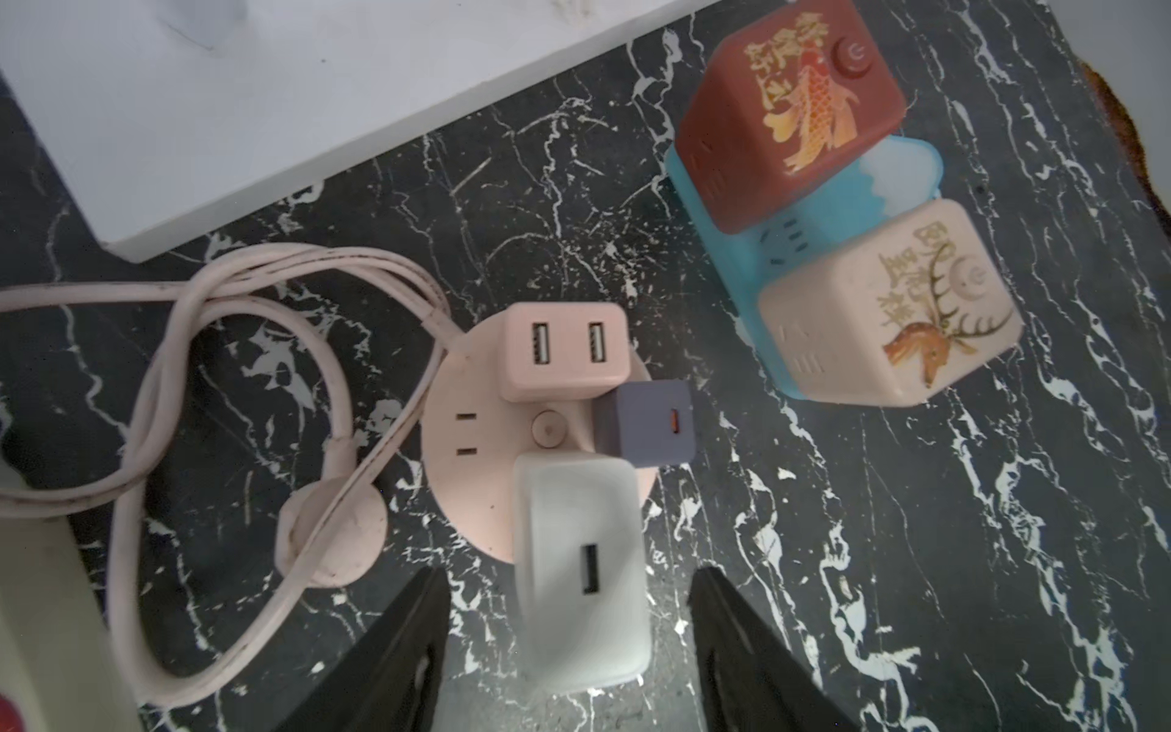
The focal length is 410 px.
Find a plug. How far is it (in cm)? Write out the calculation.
Location: (567, 341)
Endpoints: (499, 352), (629, 352)
Size in pixels = 629 - 499 = 130 px
Actual size ≈ 3.9 cm
Distance from the camera = focal length · actual size / size in pixels = 410 · 3.9 / 130 = 12.3 cm
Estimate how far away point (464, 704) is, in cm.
16.8
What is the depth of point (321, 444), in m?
0.171
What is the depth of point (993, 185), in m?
0.277
